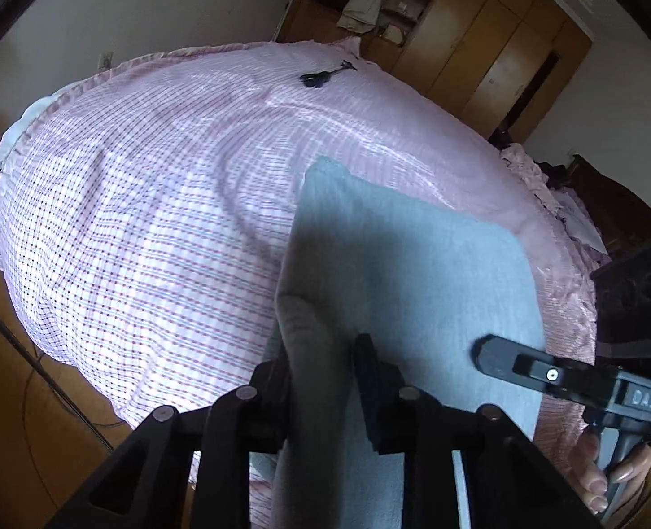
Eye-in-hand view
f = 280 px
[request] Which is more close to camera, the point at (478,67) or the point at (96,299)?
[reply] the point at (96,299)
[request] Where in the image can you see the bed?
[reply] (155,232)
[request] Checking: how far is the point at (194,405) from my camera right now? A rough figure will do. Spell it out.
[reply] sixteen centimetres
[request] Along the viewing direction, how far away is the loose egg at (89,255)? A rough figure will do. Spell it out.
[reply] not found
